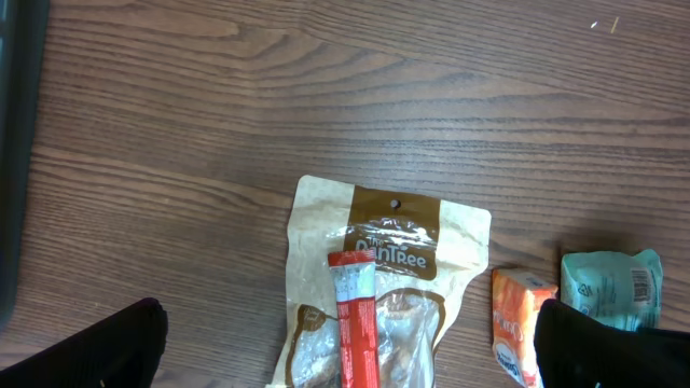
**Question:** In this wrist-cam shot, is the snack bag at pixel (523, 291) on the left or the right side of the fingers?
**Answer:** Right.

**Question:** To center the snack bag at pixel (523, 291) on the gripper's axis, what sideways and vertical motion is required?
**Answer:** Right by 0.121 meters, down by 0.092 meters.

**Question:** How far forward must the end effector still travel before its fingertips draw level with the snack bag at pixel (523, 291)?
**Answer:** 0.114 meters.

